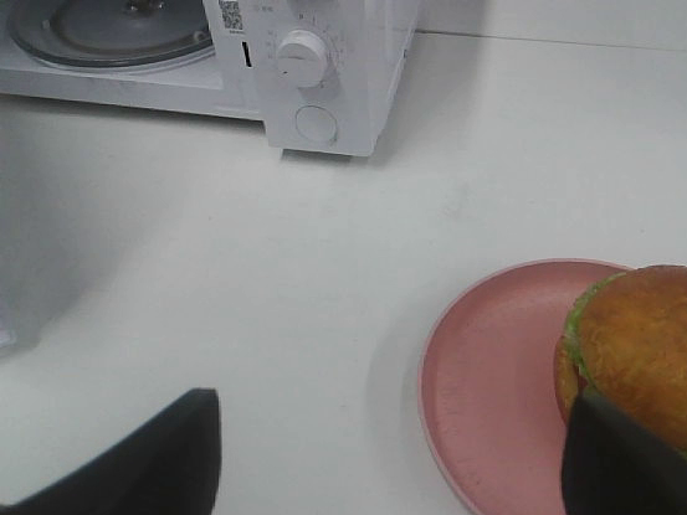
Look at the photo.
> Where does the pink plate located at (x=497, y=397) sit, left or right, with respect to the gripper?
right
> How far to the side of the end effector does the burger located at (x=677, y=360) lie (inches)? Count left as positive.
-5.0
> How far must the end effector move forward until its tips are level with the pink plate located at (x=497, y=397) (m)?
0.226
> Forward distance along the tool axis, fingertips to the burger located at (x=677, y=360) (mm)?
143
